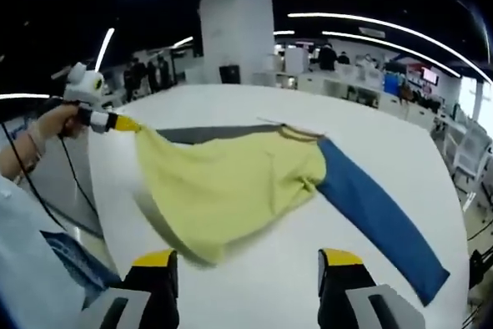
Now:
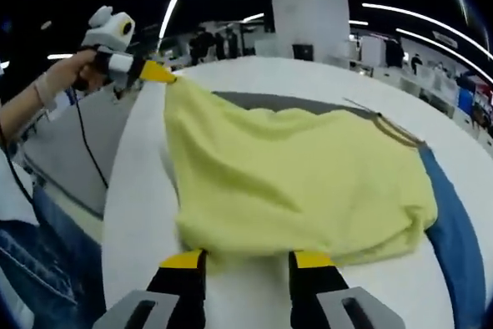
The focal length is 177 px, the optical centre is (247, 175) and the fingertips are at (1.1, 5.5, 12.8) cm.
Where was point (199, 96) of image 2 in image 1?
[158, 139]
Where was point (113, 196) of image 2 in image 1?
[105, 221]
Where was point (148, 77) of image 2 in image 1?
[121, 128]
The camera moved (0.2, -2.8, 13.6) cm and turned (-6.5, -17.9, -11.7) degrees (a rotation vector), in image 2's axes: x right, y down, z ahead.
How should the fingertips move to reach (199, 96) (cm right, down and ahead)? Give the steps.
Same point in image 1: (158, 139)
Lens distortion: too large to triangulate
Depth ≈ 20.4 cm
Right of the camera ≈ -6.0 cm
Down from the camera ≈ -10.0 cm
Offset = (right, down, depth) − fingertips = (-6.0, -10.0, 20.4) − (1.1, 5.5, 12.8) = (-7.1, -15.5, 7.6) cm
Would the fingertips close on that exact spot? no
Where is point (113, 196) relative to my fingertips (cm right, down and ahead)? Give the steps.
Same point in image 1: (105, 221)
Lens distortion: too large to triangulate
Depth ≈ 20.3 cm
Right of the camera ≈ -19.6 cm
Down from the camera ≈ 3.1 cm
Offset = (right, down, depth) − fingertips = (-19.6, 3.1, 20.3) − (1.1, 5.5, 12.8) = (-20.7, -2.4, 7.5) cm
Would the fingertips close on that exact spot? no
